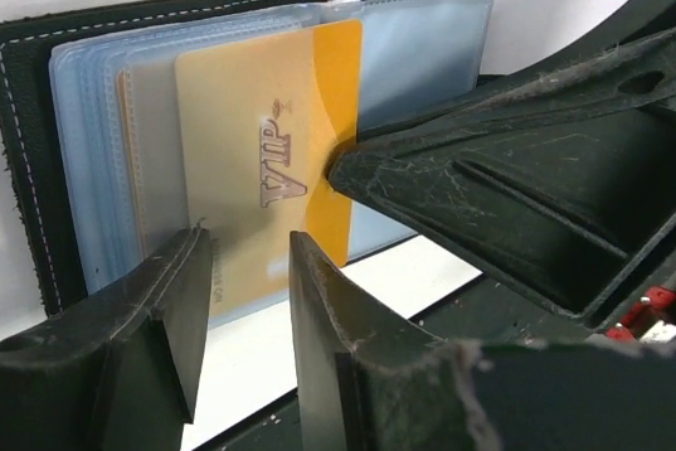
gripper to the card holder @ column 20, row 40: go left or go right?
left
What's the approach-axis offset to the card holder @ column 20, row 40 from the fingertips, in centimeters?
1.0
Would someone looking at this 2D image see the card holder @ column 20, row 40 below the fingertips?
no
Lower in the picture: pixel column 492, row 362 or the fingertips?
pixel column 492, row 362
